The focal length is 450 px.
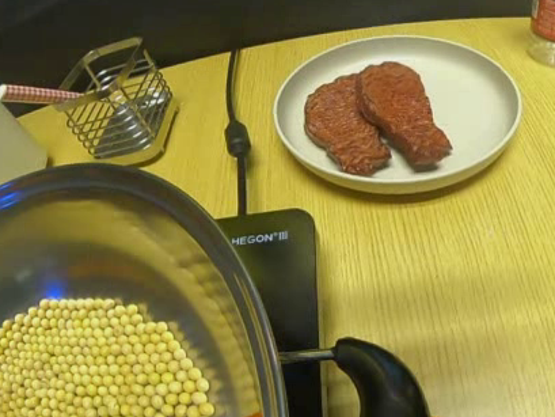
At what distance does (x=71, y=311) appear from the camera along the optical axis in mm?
228

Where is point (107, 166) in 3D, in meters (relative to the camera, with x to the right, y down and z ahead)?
(-0.080, -0.023, 0.193)

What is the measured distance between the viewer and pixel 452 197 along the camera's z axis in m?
0.29

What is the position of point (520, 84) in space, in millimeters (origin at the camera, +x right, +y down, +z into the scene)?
(228, -141, 355)

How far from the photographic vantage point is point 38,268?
0.756 feet

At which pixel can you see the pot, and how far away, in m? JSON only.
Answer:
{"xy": [44, 247], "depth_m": 0.225}

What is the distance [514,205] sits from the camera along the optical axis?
275 millimetres

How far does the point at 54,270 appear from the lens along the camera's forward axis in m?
0.23

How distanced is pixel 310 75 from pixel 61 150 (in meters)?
0.29

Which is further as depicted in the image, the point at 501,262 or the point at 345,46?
the point at 345,46

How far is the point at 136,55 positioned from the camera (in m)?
0.37

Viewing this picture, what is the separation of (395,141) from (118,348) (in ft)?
0.81

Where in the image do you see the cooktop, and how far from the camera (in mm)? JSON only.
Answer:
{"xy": [274, 254], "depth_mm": 230}

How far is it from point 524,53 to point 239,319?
1.450ft

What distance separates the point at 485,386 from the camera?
203 mm

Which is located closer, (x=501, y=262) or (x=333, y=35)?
(x=501, y=262)

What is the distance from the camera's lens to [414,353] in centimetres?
23.0

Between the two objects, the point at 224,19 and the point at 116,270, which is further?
the point at 224,19

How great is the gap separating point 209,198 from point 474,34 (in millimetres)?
367

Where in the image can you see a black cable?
(236, 132)
